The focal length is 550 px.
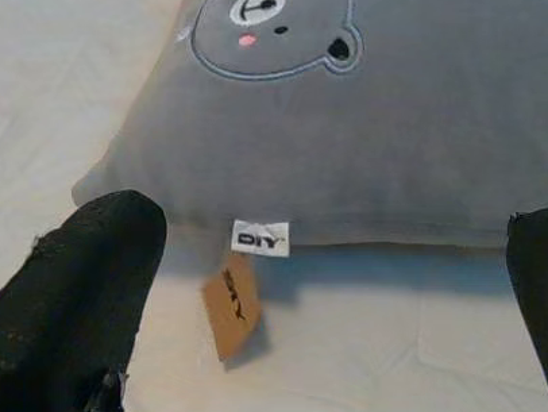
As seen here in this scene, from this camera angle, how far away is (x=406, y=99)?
0.759 feet

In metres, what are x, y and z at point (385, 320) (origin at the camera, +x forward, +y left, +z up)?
(0.295, -0.059, -0.061)

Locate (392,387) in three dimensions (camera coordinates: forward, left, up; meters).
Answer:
(0.279, -0.059, -0.091)

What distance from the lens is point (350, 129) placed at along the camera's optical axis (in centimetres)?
23.4

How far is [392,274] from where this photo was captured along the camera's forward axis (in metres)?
0.305

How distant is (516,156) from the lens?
0.746 ft

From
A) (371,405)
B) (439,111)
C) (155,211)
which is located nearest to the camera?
(155,211)

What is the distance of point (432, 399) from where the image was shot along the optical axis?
0.275 m

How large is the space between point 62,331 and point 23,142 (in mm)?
406

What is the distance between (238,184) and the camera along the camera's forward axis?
0.802 ft

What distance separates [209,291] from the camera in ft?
1.016

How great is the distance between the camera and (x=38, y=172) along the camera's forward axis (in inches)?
16.02

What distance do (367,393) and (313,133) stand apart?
136 mm

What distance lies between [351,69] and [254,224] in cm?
8.0

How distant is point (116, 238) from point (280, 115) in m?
0.160

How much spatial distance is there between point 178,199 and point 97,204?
0.161m

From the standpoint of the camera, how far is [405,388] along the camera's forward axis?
279mm

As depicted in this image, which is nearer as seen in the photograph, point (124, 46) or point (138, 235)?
point (138, 235)

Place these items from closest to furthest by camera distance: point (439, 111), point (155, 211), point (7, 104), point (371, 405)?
point (155, 211) → point (439, 111) → point (371, 405) → point (7, 104)

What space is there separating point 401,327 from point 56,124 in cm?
30.3

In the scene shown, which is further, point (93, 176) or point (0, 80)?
point (0, 80)

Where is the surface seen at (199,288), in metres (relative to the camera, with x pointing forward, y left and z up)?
(0.325, 0.043, -0.048)

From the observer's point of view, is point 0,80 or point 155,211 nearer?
point 155,211
